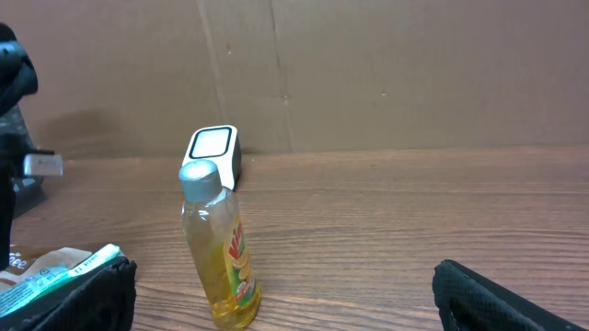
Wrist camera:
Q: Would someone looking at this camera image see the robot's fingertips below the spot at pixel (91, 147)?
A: yes
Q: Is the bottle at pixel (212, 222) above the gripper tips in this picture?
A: yes
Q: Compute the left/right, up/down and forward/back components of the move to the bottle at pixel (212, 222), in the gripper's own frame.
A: left: 0.065 meters, down: 0.072 meters, forward: 0.128 meters
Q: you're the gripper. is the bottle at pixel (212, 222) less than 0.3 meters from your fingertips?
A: yes
